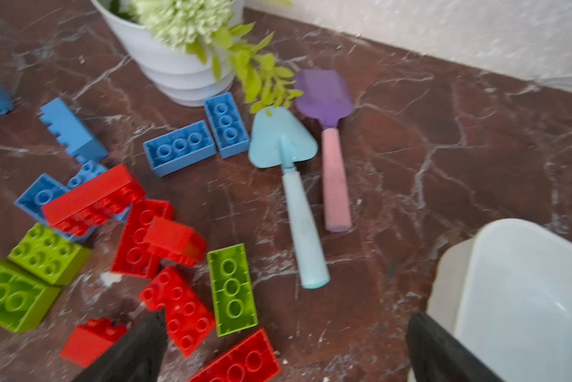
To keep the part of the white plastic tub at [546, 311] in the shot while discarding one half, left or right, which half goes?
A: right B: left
B
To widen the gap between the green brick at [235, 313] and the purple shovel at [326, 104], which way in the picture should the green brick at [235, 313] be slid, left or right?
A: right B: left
B
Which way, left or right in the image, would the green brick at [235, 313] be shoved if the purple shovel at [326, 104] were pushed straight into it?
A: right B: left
B
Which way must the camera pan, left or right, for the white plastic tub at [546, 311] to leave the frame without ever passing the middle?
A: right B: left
B
